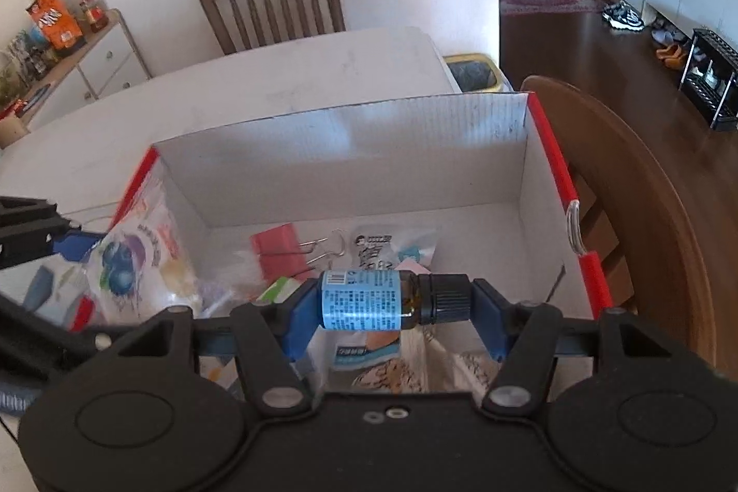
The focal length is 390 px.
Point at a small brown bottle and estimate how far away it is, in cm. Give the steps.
Position in the image: (390, 300)
Opposite edges: (394, 271), (394, 330)
Span in the image = 330 - 271 = 59 px
Physical span: about 2.1 cm
Depth = focal length * physical span / span in the image = 390 * 2.1 / 59 = 13.9 cm
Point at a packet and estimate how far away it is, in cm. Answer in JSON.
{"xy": [131, 268], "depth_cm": 13.8}
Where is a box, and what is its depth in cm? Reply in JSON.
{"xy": [548, 188], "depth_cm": 19.7}
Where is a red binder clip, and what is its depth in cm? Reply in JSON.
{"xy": [275, 251], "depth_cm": 25.6}
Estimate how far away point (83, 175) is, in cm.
43.3
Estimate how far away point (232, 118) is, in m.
0.437
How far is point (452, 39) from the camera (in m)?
1.235
